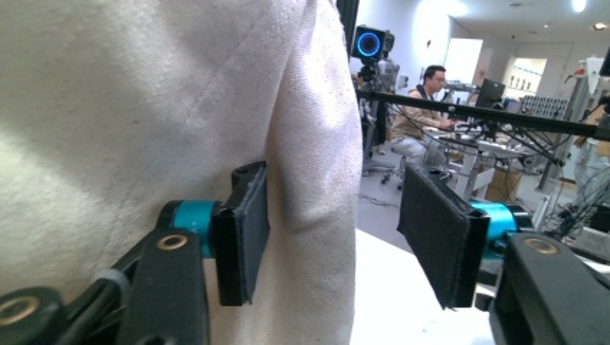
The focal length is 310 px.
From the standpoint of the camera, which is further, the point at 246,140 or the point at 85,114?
the point at 246,140

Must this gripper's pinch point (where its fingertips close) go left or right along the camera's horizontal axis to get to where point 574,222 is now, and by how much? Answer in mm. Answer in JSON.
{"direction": "right", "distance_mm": 2283}

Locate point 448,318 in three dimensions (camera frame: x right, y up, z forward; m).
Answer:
(0.264, -0.270, 0.573)

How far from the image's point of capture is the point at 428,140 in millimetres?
3184

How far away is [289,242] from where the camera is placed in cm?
12.2

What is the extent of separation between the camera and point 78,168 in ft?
0.34

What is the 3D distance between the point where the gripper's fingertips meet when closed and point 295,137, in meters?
0.03

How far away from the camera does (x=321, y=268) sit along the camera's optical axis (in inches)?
4.91

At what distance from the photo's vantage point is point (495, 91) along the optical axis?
2.58 m

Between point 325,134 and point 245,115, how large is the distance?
0.03m

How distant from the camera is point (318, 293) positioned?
0.413 ft

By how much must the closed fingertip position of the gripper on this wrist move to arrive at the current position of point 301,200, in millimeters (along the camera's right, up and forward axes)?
(-11, -3, 8)

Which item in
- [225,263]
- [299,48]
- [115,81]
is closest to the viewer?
[225,263]

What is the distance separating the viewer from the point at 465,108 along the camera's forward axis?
3.949 ft

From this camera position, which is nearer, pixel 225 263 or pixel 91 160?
pixel 225 263

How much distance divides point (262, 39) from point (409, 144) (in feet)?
10.88

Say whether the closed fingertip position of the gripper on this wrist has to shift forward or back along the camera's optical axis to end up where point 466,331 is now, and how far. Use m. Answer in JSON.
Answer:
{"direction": "forward", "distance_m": 0.434}

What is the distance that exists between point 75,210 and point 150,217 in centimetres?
2.3

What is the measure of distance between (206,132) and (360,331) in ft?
1.66

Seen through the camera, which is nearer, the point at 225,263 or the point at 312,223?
the point at 225,263

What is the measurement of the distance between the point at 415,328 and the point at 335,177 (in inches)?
20.66

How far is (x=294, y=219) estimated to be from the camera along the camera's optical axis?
12.3cm

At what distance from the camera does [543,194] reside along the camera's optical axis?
2.05 m

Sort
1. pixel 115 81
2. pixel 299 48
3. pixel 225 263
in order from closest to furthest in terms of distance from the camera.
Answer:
pixel 225 263 < pixel 115 81 < pixel 299 48

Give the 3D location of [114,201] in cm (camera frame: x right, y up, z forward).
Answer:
(-6.7, -1.0, 10.9)

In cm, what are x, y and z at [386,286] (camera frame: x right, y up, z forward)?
(16.7, -23.6, 64.4)

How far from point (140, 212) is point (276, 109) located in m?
0.06
